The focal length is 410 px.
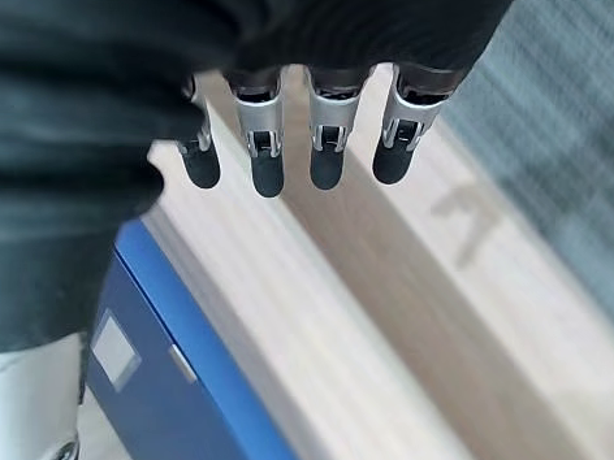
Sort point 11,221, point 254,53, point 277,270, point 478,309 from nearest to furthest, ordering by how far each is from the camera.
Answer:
point 11,221 → point 254,53 → point 277,270 → point 478,309

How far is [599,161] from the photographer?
1.909 ft

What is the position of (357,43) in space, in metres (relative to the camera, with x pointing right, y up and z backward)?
(0.008, 0.032, -0.078)

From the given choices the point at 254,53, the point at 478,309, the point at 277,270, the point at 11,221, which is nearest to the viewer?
the point at 11,221

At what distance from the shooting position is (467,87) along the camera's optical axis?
62.9cm

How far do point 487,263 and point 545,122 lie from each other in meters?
0.19

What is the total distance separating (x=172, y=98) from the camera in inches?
2.15

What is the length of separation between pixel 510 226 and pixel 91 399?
0.54m

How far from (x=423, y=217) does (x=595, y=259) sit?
0.721ft

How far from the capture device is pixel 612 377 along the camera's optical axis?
0.55 meters

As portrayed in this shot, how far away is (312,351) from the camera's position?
258 mm

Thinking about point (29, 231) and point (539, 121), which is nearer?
point (29, 231)

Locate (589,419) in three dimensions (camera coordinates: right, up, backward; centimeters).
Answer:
(35.6, -24.3, -56.2)

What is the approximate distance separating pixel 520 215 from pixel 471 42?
54.0 centimetres

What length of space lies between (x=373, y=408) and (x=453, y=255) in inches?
15.57

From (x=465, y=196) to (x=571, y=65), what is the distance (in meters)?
0.19

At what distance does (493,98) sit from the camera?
0.62m

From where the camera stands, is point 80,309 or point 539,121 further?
point 539,121

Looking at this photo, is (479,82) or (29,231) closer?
(29,231)

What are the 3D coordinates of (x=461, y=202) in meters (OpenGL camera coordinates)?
(0.199, 0.034, -0.590)

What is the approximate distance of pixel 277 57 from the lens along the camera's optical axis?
0.245 feet

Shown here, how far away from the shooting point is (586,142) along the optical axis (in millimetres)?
583

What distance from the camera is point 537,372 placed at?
581mm
